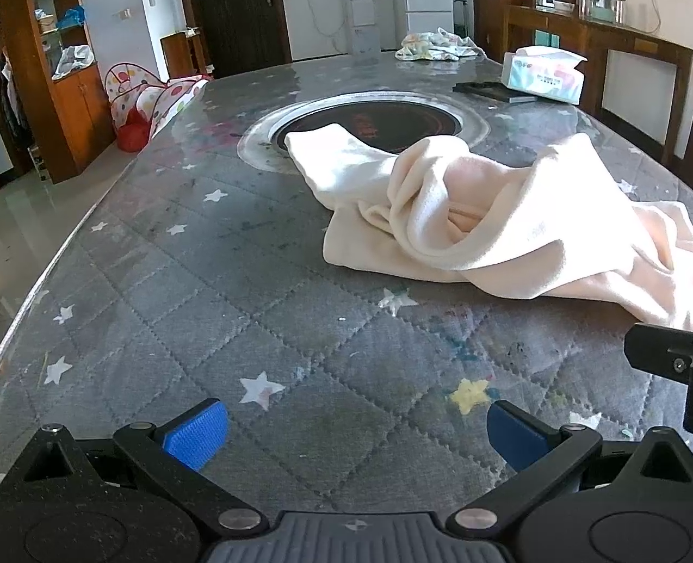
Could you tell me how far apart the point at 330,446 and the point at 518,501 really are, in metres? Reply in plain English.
Measured point to point, the point at 330,446 and the point at 518,501 are 0.12 metres apart.

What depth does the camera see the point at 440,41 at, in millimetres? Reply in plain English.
The point at 440,41 appears at a camera distance of 857 millimetres.

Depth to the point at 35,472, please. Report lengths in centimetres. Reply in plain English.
The z-distance from the camera to the point at 35,472 is 6 centimetres.

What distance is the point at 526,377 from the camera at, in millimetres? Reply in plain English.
The point at 526,377 appears at a camera distance of 185 millimetres.

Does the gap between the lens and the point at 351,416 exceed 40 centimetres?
No

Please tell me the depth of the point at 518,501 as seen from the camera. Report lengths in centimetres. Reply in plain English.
The point at 518,501 has a depth from the camera of 6 centimetres.

